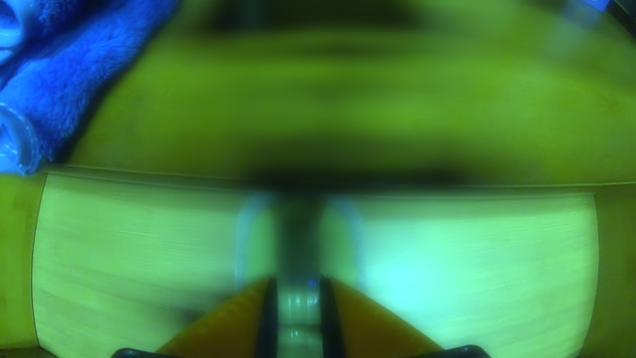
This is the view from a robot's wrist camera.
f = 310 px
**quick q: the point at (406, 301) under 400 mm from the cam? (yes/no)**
Yes

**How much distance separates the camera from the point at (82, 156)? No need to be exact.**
Approximately 81 mm.

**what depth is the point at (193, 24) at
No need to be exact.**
The point at (193, 24) sits about 99 mm away.

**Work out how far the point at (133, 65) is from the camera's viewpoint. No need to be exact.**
It's roughly 91 mm from the lens.

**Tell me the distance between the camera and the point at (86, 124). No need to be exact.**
84 mm.

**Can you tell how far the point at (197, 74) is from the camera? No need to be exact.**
90 mm or so.

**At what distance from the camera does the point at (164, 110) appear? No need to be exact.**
86 mm from the camera.

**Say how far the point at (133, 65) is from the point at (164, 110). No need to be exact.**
Around 31 mm, point to point.

